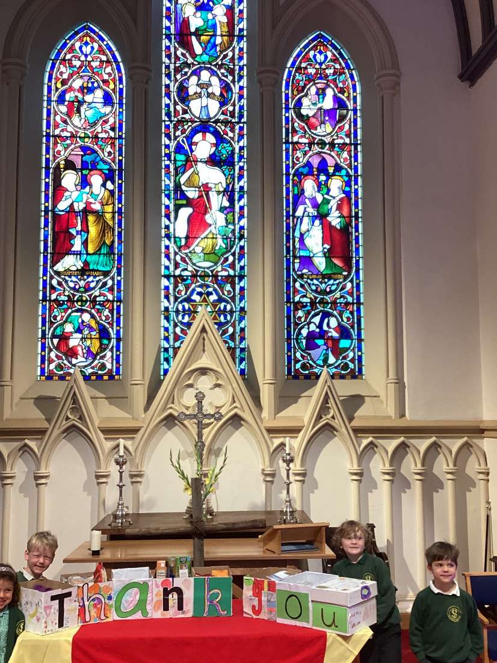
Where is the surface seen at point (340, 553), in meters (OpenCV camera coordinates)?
(0.64, 1.54, 5.12)

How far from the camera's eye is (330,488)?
6277 millimetres

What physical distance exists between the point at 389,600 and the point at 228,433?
2.73 meters

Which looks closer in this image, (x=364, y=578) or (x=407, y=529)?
(x=364, y=578)

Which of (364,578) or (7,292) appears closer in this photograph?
(364,578)

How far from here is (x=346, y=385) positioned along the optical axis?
6829 mm

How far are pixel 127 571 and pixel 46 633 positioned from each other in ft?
1.46

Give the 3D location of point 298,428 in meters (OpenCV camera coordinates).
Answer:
(0.44, 0.84, 6.41)

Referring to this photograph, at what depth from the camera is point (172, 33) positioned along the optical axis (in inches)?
286

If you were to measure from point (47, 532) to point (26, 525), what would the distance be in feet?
8.19

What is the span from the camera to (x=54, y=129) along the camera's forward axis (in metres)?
7.10

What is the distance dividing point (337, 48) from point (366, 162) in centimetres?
124

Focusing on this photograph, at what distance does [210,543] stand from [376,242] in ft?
11.3

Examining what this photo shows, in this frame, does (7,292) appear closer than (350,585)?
No

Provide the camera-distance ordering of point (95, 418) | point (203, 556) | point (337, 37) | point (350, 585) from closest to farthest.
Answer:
point (350, 585), point (203, 556), point (95, 418), point (337, 37)

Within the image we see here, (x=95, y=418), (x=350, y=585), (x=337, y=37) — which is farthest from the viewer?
(x=337, y=37)

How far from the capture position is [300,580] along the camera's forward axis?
11.5 feet

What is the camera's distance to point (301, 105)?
7.28m

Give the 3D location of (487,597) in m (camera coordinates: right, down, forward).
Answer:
(1.52, 1.70, 4.67)

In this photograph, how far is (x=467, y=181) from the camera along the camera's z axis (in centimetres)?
688

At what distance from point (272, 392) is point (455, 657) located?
3.37 meters

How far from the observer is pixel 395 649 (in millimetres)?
3748

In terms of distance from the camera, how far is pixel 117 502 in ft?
20.2
